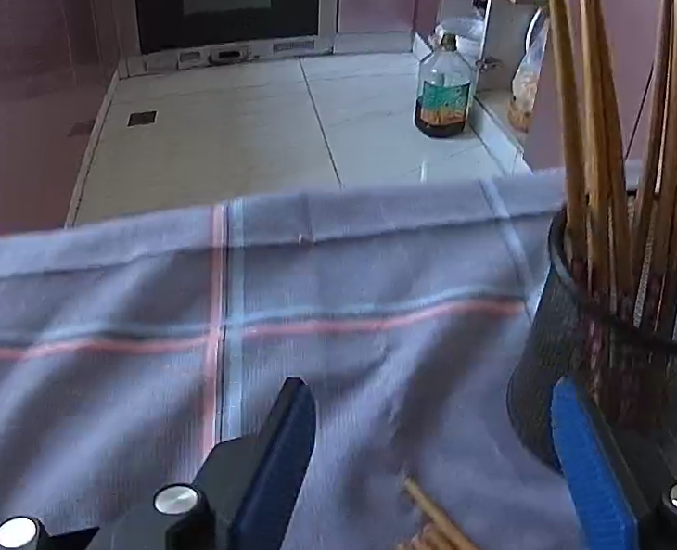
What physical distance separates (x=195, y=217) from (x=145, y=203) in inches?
53.35

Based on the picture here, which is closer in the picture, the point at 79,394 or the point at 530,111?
the point at 79,394

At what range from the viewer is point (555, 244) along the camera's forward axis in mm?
190

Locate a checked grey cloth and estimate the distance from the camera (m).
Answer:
(57, 347), 0.267 m

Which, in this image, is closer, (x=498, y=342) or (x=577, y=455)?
(x=577, y=455)

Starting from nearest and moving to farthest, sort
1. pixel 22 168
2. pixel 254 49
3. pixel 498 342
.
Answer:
pixel 498 342
pixel 22 168
pixel 254 49

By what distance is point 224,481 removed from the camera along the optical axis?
3.49 inches

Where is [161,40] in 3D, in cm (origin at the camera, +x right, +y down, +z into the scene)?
(-75.9, -94.2, 214.3)

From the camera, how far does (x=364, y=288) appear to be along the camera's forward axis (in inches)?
11.98

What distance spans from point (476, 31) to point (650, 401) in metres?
1.841

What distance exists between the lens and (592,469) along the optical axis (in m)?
0.086

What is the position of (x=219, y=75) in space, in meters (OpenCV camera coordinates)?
(-0.506, -0.798, 2.202)

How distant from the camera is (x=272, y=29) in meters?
2.212

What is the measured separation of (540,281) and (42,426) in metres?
0.271

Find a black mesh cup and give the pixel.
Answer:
[649,328]

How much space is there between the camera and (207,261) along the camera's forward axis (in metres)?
0.312

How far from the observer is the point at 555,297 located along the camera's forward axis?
19.9 centimetres

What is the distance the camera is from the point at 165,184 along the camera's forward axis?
65.02 inches

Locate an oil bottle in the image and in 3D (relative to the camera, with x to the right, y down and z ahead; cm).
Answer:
(443,90), at (32.5, -58.7, 173.0)

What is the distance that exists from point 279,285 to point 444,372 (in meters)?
0.100
